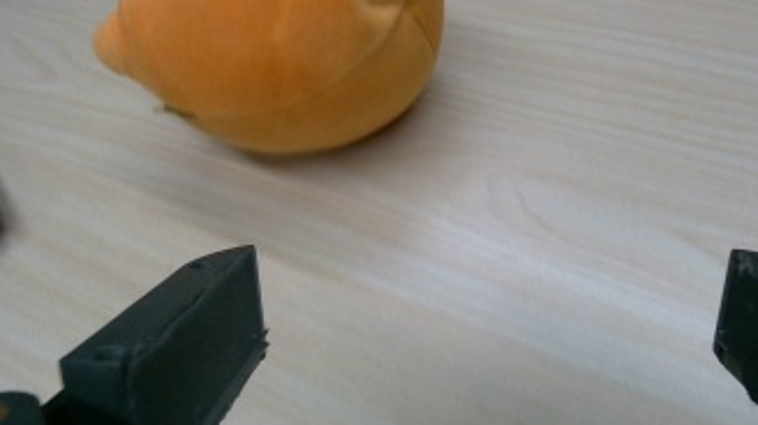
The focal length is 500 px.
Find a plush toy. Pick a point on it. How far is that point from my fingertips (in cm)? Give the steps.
Where the fingertips would meet: at (482, 262), depth ≈ 11.2 cm
Plush toy: at (283, 45), depth ≈ 17.8 cm
Ahead = object depth - fingertip depth = 17.8 - 11.2 = 6.6 cm
Right of the fingertips ≈ -6.6 cm
Down from the fingertips ≈ -7.3 cm
Straight-line distance = √(ahead² + right² + down²) = √(6.6² + (-6.6)² + (-7.3)²) = 11.8 cm
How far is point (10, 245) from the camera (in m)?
0.235
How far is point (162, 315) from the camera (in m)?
0.067
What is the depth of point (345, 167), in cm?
24.2
